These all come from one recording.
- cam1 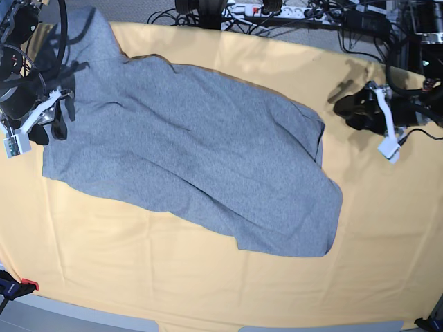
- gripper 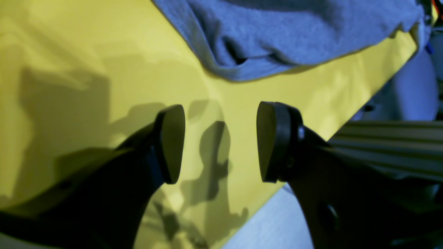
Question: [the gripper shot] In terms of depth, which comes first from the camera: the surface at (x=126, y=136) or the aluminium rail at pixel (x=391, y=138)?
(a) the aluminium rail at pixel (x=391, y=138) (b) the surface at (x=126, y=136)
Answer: b

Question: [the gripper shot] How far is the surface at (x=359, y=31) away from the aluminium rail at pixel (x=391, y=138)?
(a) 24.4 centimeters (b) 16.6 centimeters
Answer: b

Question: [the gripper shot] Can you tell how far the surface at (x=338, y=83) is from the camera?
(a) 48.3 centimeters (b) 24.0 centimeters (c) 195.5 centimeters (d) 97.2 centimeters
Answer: b

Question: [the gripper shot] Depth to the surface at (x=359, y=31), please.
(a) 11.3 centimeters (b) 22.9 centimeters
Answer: b

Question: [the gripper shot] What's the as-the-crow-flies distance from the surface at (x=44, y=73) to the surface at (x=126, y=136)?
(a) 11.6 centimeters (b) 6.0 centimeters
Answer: b

